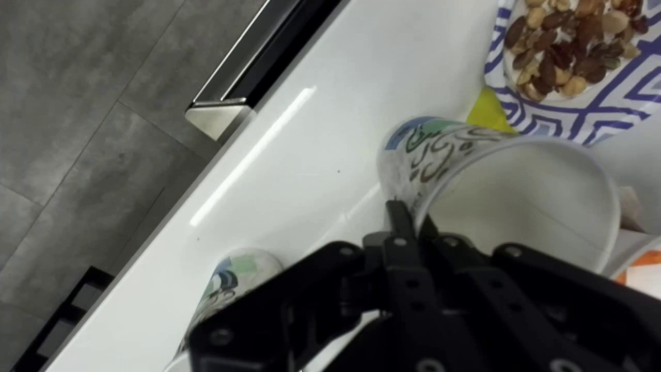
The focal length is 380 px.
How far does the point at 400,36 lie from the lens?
264mm

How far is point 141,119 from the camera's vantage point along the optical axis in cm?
115.5

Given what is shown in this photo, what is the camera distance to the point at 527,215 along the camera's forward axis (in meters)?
0.205

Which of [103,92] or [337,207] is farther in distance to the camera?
[103,92]

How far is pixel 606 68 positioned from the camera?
279 mm

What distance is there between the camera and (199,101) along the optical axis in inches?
12.73

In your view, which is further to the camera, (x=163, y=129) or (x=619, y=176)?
(x=163, y=129)

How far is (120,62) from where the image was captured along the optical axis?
1.082 m

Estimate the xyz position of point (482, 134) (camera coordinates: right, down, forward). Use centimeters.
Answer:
(6.4, -2.3, 16.5)

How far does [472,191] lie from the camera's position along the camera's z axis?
242 millimetres

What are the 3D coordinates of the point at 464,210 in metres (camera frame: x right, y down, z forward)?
(0.083, 0.014, 0.239)

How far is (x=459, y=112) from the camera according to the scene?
0.960ft

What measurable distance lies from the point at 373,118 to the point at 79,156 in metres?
1.220

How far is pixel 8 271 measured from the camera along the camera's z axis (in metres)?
1.340

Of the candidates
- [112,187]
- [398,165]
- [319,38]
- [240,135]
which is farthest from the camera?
[112,187]

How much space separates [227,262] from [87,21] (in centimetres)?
105.5

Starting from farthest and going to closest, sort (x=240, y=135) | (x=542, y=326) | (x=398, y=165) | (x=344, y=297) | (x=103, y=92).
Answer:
(x=103, y=92) > (x=240, y=135) > (x=398, y=165) > (x=344, y=297) > (x=542, y=326)

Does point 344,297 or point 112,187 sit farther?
point 112,187

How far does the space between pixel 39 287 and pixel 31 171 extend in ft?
1.544

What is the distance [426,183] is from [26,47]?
51.42 inches

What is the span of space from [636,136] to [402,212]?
279 millimetres

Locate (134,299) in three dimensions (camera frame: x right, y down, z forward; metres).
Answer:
(-0.182, 0.102, 0.347)

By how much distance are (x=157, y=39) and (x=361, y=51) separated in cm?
100.3
